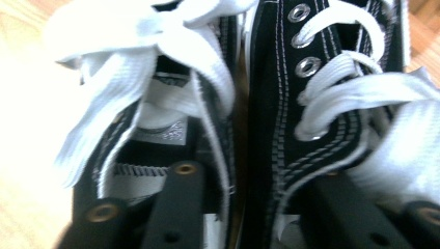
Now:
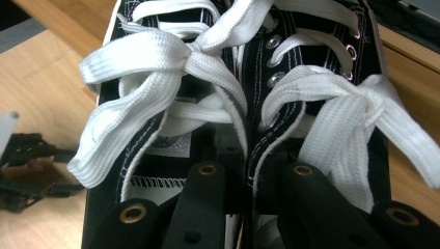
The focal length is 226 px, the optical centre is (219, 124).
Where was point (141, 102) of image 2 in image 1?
moved
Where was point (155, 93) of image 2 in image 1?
moved
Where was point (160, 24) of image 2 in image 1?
out of view
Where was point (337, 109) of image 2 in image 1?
moved
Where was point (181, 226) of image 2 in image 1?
on the gripper
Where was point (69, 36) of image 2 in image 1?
out of view
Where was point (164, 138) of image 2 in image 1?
moved
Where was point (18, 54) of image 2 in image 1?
out of view
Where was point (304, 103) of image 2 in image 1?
moved
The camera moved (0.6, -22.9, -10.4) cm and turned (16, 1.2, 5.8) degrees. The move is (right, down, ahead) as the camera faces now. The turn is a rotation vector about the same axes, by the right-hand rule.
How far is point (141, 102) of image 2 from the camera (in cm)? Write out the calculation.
Match in image 1: it moved, so can't triangulate
Depth by eye ≈ 8.3 cm
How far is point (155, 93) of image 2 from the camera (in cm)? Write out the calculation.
Match in image 1: it moved, so can't triangulate
Depth by eye ≈ 8.3 cm
